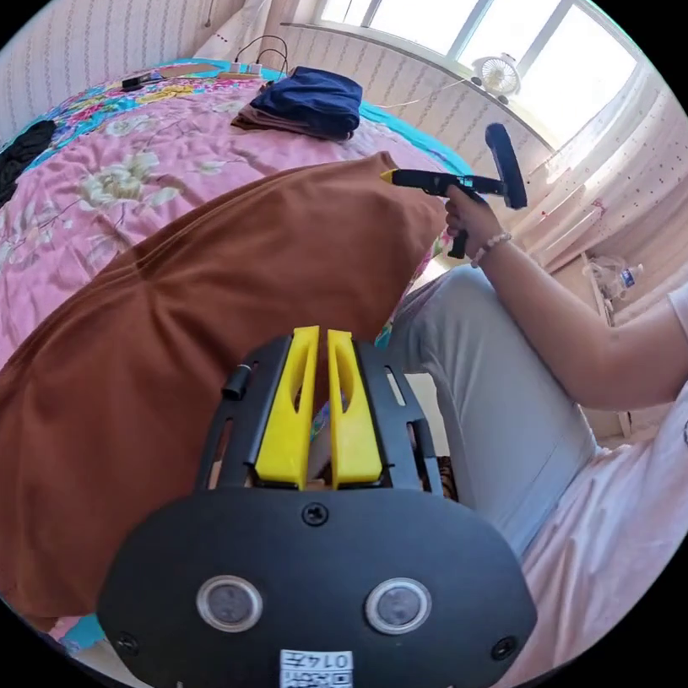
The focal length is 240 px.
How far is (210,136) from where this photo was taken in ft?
1.220

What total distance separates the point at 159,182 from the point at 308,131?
1.304 feet

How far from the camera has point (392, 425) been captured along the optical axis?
7.7 cm

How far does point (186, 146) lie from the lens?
33.6 cm

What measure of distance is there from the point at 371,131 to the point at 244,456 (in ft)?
3.208

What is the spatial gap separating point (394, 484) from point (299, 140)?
67.5 cm

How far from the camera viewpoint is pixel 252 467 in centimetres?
6.3

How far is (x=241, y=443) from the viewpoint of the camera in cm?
6.6

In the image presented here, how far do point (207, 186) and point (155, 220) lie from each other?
4.24 inches

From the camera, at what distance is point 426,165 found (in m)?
0.656

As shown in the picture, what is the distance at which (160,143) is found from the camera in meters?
0.315

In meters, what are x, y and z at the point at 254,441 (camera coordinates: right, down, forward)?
(-0.027, 0.030, 0.067)

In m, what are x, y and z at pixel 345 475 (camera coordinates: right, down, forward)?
(0.001, 0.038, 0.063)

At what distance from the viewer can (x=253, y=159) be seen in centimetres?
36.2

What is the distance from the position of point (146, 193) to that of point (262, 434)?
1.533 ft

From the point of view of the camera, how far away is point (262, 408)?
0.252 feet

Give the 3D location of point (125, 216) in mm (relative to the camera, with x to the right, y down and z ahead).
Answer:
(-347, -200, 242)

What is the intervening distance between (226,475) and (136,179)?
545 mm
